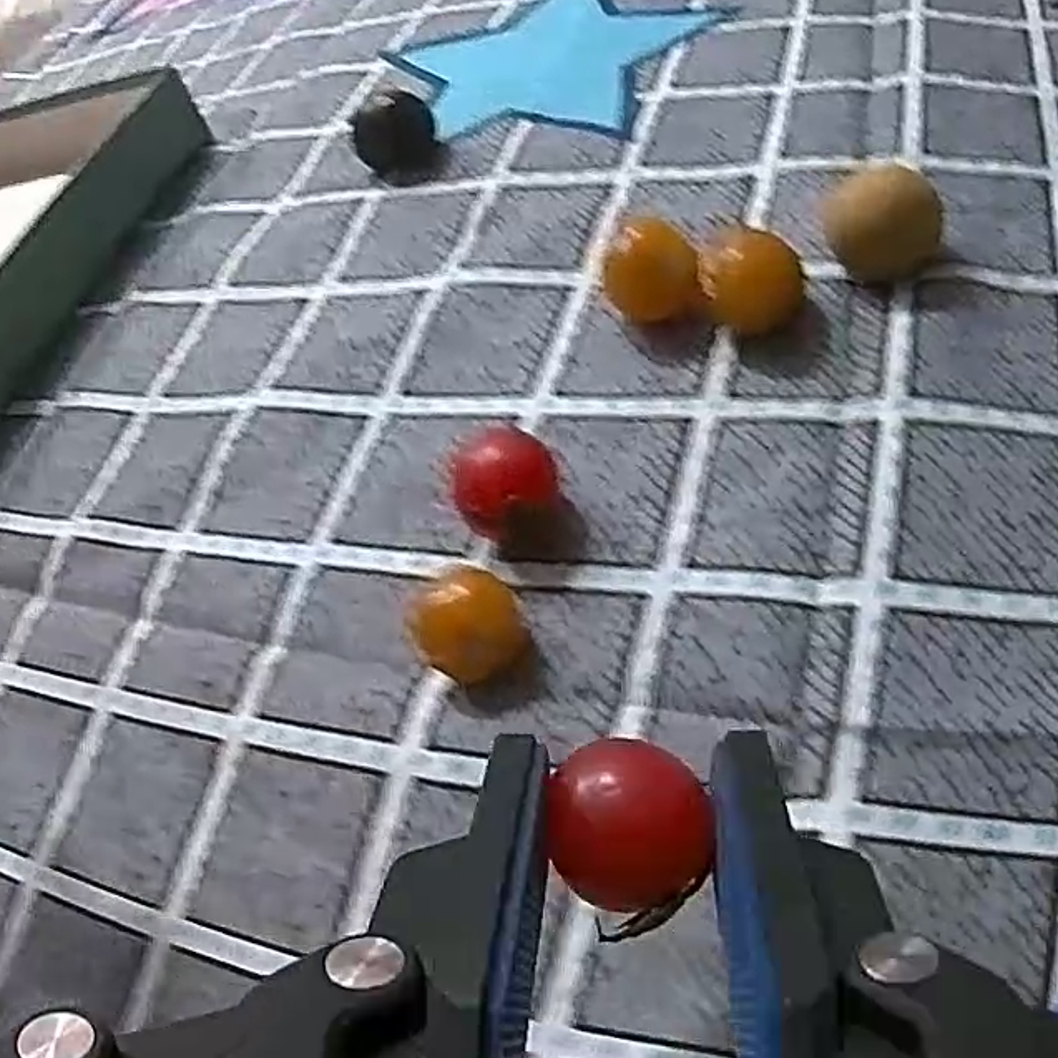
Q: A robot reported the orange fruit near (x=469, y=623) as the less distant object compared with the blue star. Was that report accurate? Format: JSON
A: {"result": "yes"}
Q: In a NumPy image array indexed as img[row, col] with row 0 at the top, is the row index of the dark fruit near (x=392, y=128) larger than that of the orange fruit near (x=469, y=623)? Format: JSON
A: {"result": "no"}
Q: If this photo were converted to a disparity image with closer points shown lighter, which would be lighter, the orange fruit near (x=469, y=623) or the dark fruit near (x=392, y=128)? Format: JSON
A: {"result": "the orange fruit"}
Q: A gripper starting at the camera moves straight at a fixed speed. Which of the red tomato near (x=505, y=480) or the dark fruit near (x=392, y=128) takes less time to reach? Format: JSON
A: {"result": "the red tomato"}
